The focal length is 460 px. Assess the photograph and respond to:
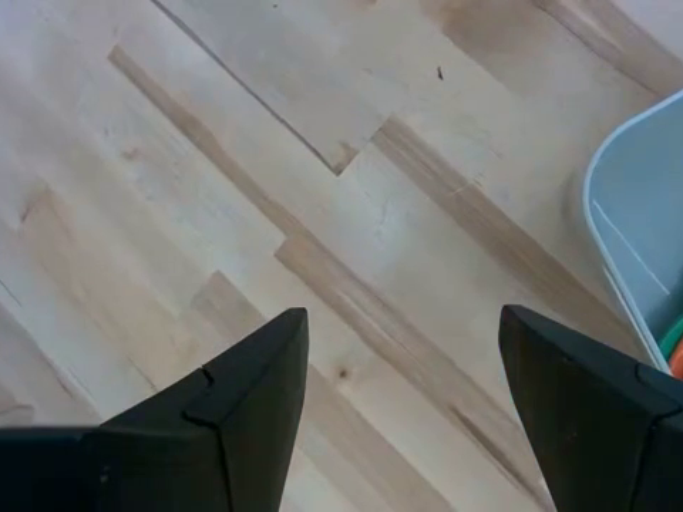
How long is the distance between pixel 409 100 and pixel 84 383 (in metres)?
0.270

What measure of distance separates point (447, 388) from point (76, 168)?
0.259m

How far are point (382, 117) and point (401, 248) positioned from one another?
0.223 ft

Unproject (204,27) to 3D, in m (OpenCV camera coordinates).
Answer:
(-0.076, -0.127, 0.261)

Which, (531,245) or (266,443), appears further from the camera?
(531,245)

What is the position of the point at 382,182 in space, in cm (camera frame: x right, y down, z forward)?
(2.1, -3.8, 24.0)

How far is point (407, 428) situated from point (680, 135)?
194 mm

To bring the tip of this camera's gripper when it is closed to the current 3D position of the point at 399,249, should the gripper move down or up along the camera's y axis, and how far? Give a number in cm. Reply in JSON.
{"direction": "up", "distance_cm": 2.1}

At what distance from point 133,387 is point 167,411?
0.882 ft

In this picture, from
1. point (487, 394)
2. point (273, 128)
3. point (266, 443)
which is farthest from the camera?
point (273, 128)

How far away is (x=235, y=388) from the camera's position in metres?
0.068

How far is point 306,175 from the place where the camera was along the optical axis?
252mm

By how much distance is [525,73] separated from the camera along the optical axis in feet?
0.701

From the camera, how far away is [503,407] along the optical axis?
0.233m

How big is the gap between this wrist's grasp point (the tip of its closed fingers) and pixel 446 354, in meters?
0.140

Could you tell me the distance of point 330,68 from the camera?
24.2 cm

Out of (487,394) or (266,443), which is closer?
(266,443)

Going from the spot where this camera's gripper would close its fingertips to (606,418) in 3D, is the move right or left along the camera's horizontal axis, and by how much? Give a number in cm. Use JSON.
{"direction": "right", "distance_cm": 2.2}

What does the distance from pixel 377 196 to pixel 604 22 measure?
132 millimetres

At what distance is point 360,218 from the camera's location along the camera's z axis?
24.5cm

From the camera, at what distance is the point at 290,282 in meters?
0.261

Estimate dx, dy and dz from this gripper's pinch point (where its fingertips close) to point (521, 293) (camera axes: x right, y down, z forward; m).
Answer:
(0.072, 0.001, 0.116)

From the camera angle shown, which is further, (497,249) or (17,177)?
(17,177)

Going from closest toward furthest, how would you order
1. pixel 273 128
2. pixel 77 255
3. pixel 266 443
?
pixel 266 443 → pixel 273 128 → pixel 77 255

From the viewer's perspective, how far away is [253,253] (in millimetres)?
266

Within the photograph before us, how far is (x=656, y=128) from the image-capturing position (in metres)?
0.198

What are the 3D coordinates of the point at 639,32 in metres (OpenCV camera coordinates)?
(0.134, -0.101, 0.197)
